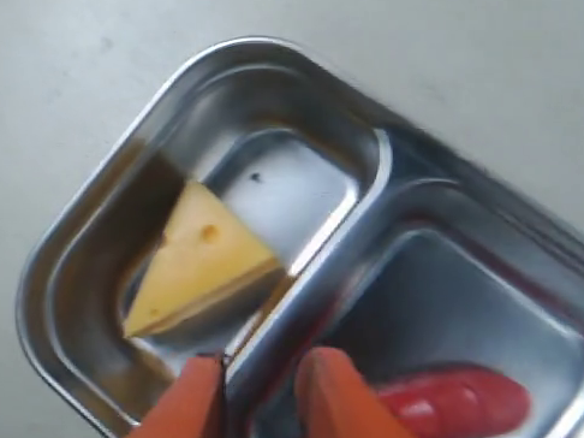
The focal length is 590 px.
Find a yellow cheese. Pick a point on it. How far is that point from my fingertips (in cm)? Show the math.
Where the fingertips would meet: at (268, 393), depth ≈ 12.0 cm
Yellow cheese: at (209, 258), depth ≈ 24.4 cm
Ahead = object depth - fingertip depth = 24.4 - 12.0 = 12.4 cm
Right of the fingertips ≈ -2.5 cm
Down from the fingertips ≈ -2.3 cm
Straight-line distance = √(ahead² + right² + down²) = √(12.4² + (-2.5)² + (-2.3)²) = 12.9 cm
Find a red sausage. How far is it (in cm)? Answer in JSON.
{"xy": [463, 404], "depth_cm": 22.8}
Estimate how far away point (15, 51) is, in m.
0.31
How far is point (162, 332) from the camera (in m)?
0.28
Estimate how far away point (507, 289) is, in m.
0.26
